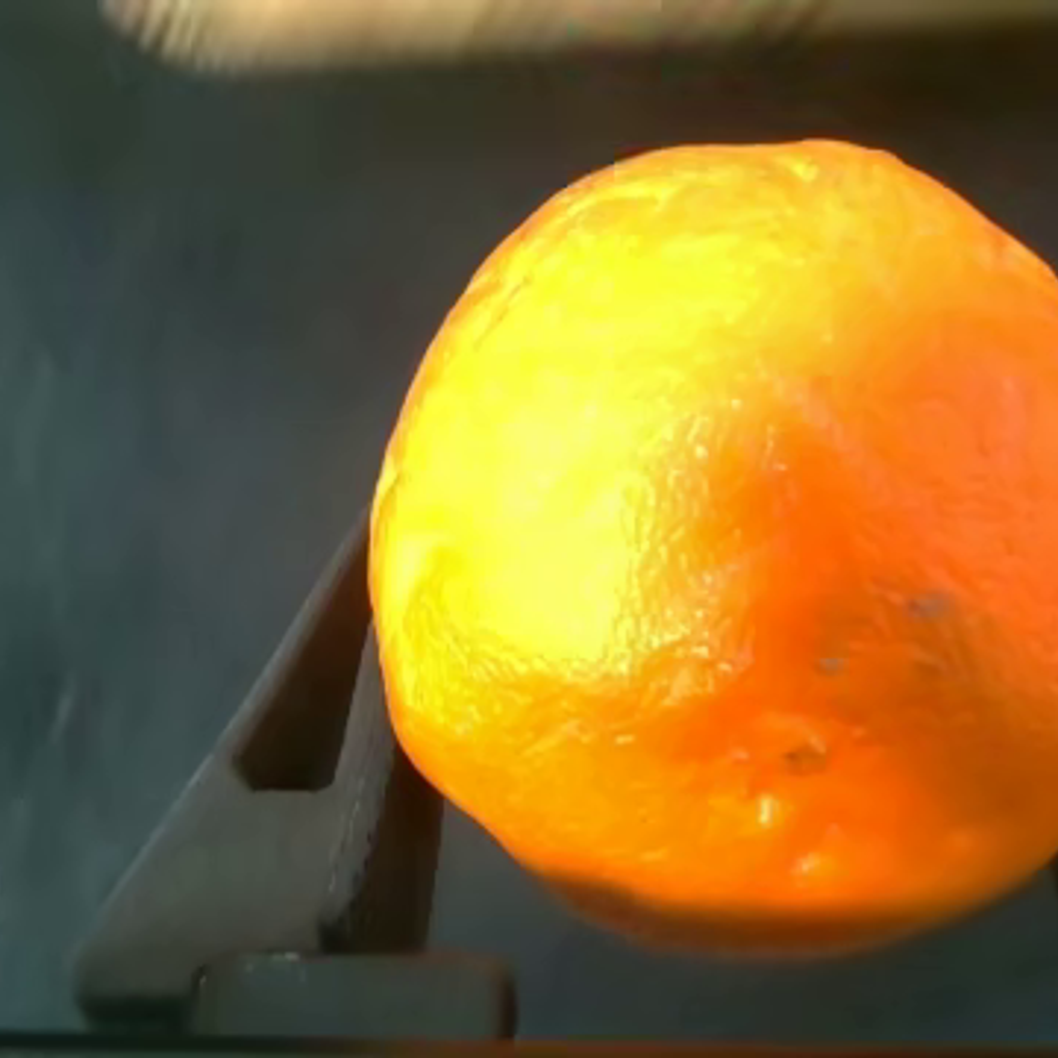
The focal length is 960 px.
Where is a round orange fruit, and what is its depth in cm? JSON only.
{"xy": [771, 539], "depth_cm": 6.1}
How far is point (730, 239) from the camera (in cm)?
6.8
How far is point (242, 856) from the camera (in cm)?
7.0
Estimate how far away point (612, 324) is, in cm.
6.7
